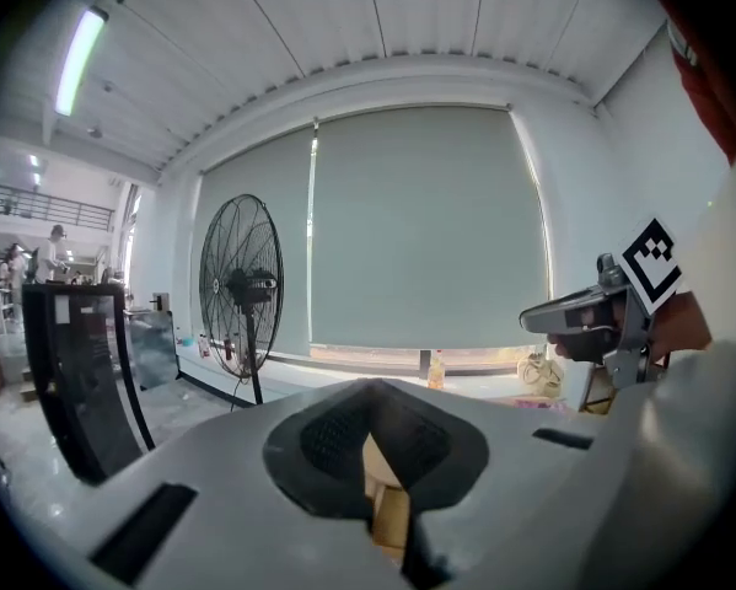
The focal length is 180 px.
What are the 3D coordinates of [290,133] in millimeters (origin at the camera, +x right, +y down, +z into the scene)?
(-733, -1537, 1342)

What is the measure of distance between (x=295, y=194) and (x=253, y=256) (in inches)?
34.63

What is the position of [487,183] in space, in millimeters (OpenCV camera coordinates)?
(832, -764, 1047)

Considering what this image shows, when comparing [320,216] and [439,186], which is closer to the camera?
[439,186]

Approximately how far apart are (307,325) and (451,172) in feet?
4.969

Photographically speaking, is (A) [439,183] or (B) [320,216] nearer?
(A) [439,183]

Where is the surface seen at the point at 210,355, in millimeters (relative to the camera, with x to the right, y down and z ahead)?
(-1450, 580, 1380)

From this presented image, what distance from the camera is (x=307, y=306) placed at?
4.400 ft

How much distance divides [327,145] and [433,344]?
1.743 meters

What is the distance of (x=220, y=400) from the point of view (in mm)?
1353

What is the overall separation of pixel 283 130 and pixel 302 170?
587 millimetres

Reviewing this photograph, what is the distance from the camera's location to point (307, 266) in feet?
4.363

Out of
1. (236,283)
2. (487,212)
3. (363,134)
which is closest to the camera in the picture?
(236,283)

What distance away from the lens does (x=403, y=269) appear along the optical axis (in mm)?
1190

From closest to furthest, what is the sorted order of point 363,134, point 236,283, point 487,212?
1. point 236,283
2. point 487,212
3. point 363,134

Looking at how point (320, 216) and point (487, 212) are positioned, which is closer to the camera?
point (487, 212)

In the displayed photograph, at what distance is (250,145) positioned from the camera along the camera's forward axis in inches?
55.50

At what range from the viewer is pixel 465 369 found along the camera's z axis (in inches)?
47.38

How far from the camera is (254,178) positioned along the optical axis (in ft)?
4.691

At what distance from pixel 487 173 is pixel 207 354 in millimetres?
2753

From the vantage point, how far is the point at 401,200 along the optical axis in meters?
1.173

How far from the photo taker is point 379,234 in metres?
1.214

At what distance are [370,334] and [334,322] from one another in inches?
10.50
